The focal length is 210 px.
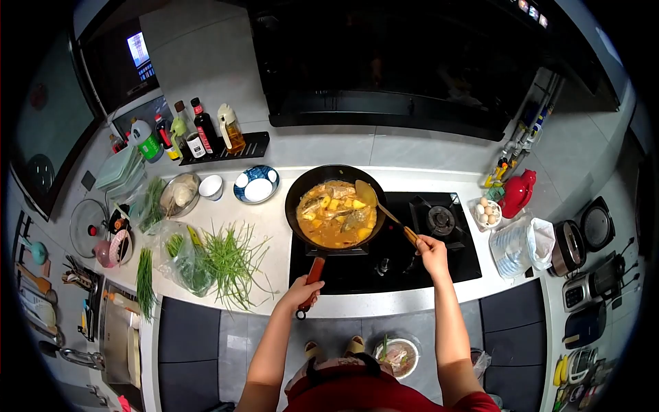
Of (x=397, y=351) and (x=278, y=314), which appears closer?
(x=278, y=314)

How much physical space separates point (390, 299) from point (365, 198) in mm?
370

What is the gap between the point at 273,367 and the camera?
343 mm

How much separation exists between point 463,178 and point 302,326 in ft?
4.380

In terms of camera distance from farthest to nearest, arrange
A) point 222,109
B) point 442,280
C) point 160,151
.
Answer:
1. point 160,151
2. point 222,109
3. point 442,280

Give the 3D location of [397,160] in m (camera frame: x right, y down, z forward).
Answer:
(0.301, -0.207, 0.886)

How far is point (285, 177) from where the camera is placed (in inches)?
37.89

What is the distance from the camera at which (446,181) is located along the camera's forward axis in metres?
0.934

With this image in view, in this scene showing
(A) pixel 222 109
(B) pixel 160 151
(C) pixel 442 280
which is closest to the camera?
(C) pixel 442 280

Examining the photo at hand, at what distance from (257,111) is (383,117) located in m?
0.459

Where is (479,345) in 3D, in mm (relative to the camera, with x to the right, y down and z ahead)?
(1124, 1033, 1026)

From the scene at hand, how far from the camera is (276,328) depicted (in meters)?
0.397

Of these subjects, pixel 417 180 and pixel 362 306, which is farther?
pixel 417 180

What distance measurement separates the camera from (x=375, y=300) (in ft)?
2.153

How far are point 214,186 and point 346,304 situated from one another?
712mm

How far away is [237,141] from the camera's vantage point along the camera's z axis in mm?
729

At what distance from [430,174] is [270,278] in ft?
2.742

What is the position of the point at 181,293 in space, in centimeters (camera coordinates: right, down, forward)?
(-60.5, 34.8, 65.4)

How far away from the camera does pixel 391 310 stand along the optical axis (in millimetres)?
643

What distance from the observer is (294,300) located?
1.481 feet

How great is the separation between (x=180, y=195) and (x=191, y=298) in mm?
505

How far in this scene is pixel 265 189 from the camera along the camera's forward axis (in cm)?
88.2

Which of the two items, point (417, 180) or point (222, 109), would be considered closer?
point (222, 109)
